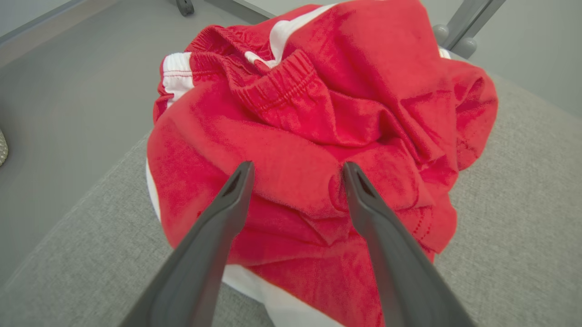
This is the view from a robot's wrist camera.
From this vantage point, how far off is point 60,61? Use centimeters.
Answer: Estimated at 61.1 centimeters.
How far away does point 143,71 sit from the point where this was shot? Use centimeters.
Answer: I'd say 60.1 centimeters.
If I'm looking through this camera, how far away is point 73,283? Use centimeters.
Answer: It's roughly 9.4 centimeters from the lens.
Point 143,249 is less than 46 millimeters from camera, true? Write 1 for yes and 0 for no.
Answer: 0
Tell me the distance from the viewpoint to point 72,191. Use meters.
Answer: That's 0.453 meters.
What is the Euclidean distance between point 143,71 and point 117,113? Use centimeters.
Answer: Best guess: 14.7 centimeters.
